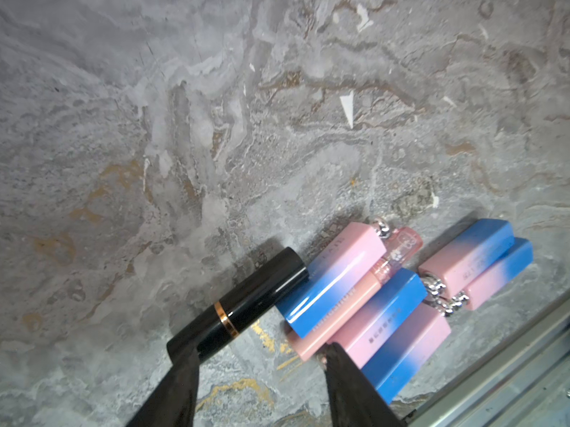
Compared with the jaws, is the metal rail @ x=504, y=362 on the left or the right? right
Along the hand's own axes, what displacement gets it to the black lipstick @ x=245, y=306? left by 0.8 cm / up by 0.1 cm / forward by 2.2 cm
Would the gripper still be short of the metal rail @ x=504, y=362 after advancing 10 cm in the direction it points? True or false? false
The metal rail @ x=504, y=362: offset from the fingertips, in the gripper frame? right by 22.1 cm / down by 12.1 cm / forward by 7.6 cm
